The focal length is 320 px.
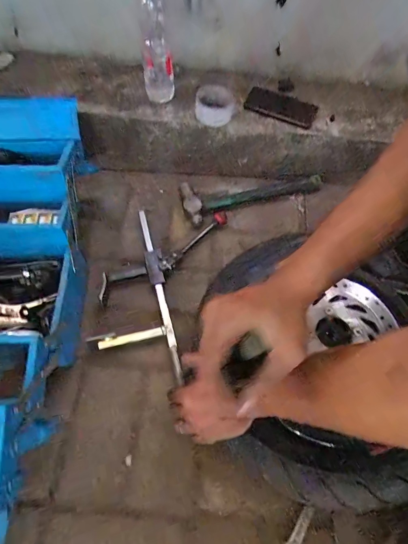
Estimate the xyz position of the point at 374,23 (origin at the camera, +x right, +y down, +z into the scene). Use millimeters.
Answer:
(365, -533, 682)

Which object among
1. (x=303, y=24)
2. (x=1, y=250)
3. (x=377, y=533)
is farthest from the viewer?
(x=303, y=24)

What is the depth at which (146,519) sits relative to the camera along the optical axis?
1.539 feet

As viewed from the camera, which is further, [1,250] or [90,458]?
[1,250]

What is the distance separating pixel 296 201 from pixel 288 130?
159 millimetres

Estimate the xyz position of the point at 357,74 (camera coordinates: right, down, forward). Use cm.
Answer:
(34.7, -44.7, 72.1)

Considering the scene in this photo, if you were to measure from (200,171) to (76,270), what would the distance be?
14.60 inches

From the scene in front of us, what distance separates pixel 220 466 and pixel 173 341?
21.5 cm

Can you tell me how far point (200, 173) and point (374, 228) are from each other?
48.5cm

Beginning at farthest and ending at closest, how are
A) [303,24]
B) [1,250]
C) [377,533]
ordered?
[303,24], [1,250], [377,533]

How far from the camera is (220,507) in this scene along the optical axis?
1.557ft

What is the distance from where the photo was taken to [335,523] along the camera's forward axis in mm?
449

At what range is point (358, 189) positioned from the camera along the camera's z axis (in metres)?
0.357

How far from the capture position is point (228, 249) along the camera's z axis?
28.67 inches

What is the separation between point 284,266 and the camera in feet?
1.091

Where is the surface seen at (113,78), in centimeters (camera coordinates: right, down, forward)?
(-21.6, -46.2, 75.7)

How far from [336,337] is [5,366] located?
20.33 inches

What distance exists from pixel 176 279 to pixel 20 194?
32.6cm

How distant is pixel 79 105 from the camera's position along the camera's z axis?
2.188 feet

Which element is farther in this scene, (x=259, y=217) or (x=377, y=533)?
(x=259, y=217)

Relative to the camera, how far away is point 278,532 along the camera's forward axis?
46.0cm

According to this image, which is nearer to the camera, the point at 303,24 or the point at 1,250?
the point at 1,250

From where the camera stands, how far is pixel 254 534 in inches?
18.15
